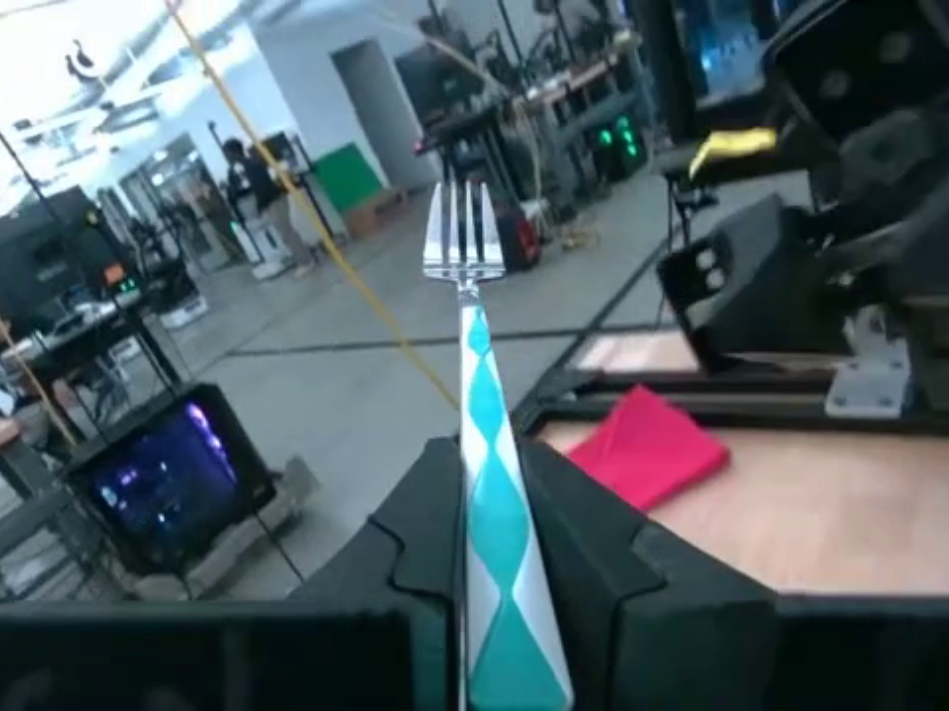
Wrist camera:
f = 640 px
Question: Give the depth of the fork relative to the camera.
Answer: About 7.2 cm.

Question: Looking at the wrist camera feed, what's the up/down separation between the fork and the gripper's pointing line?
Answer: Down: 0.2 cm.

